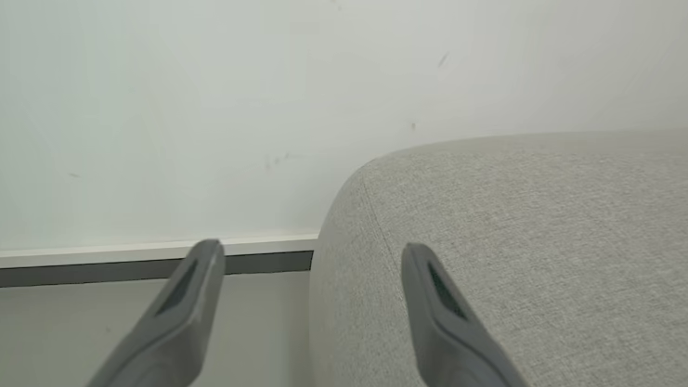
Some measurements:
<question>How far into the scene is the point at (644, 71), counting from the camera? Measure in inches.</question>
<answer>About 26.3 inches.</answer>
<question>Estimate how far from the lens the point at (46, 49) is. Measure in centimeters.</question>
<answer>It's about 53.3 centimeters away.</answer>
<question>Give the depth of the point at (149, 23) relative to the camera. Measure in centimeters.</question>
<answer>About 53.9 centimeters from the camera.</answer>
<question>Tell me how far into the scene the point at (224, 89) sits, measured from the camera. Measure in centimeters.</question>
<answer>59.2 centimeters, roughly.</answer>
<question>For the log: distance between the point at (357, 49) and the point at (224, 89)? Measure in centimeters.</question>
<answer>I'd say 17.9 centimeters.</answer>
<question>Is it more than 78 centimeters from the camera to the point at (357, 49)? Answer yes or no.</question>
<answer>No.</answer>
